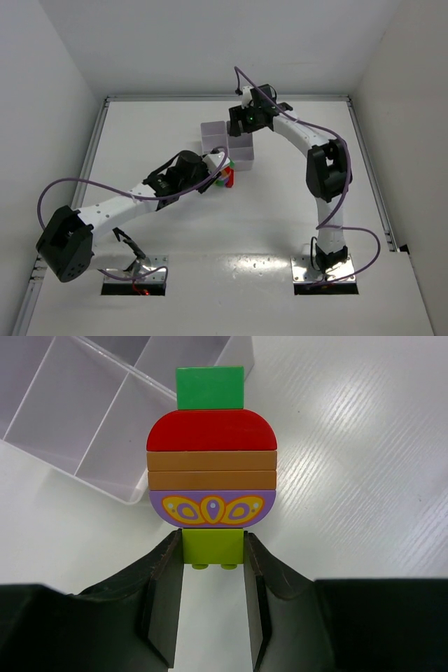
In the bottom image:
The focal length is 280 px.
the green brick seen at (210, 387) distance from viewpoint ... 0.126 m.
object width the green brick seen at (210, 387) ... 0.019 m.
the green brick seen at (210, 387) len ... 0.031 m.
